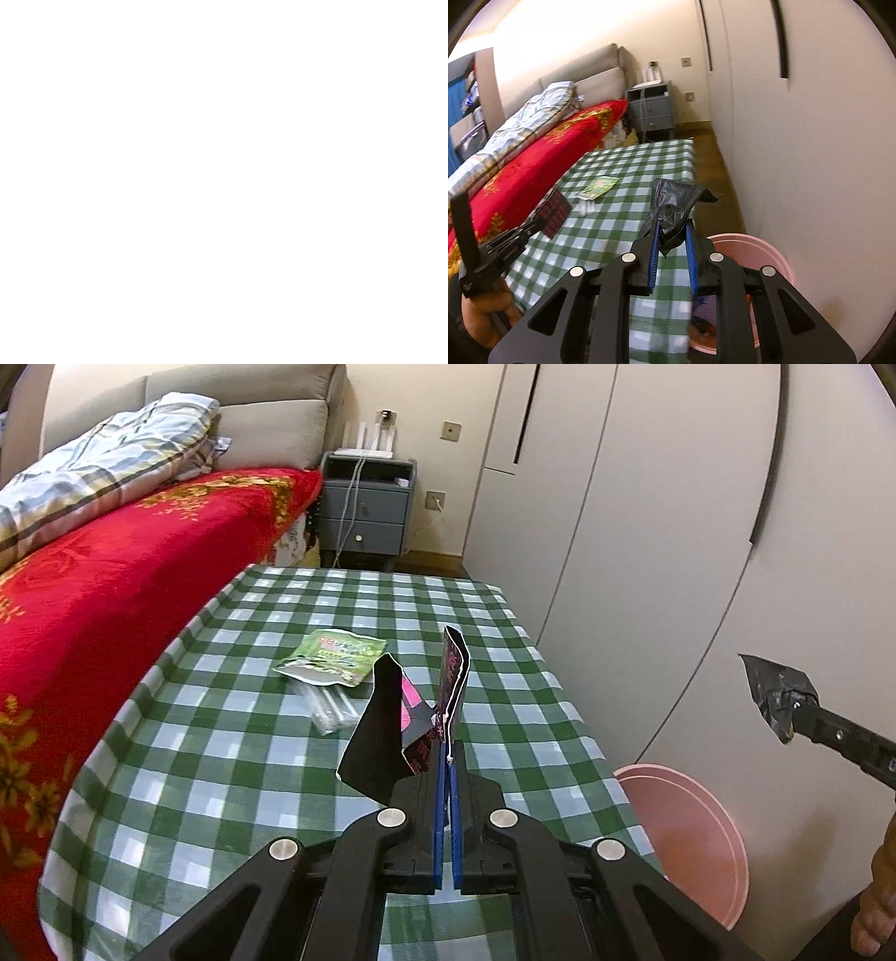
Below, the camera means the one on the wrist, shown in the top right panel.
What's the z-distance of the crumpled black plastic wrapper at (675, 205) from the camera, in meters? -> ~0.127m.
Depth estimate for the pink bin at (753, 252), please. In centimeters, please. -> ~32.6cm.
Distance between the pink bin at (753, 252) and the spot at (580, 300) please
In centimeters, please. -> ~36.6cm.
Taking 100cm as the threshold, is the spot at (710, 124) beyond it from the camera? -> Yes.
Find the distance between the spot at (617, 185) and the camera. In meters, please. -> ~0.490m.
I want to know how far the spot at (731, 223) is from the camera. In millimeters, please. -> ~713mm.
